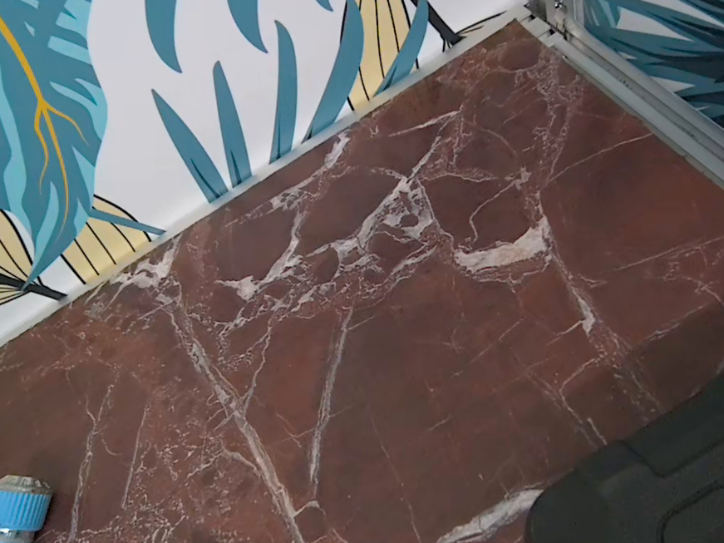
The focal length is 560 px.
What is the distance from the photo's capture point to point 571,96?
1.385ft

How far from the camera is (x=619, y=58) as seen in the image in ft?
1.599

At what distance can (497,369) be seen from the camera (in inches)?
13.07

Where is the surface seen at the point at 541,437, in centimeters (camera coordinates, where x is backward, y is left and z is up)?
(-30.2, -9.9, -8.6)

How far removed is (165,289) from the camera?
18.61 inches

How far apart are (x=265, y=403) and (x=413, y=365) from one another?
0.105 meters

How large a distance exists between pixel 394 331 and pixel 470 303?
5.3 centimetres

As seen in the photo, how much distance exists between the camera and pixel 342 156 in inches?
18.88

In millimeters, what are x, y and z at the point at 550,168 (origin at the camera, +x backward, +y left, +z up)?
(-394, -134, 68)

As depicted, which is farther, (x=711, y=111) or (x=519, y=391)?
(x=711, y=111)

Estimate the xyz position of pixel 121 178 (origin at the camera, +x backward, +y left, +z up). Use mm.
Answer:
(-494, 206, 74)

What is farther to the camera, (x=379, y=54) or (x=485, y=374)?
(x=379, y=54)

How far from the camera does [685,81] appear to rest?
0.437 metres

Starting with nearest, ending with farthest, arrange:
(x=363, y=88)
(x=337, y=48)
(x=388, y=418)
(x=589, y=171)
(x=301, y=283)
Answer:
(x=388, y=418)
(x=589, y=171)
(x=301, y=283)
(x=337, y=48)
(x=363, y=88)

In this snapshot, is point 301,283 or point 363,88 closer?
point 301,283

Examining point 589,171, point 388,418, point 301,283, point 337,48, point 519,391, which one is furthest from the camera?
point 337,48

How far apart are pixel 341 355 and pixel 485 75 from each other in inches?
9.97

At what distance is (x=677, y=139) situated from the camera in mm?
377

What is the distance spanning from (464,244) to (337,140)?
0.164 m

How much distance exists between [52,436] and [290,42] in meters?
0.347

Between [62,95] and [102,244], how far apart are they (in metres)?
0.137

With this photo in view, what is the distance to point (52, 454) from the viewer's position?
422 millimetres

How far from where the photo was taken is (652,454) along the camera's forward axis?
20.8cm
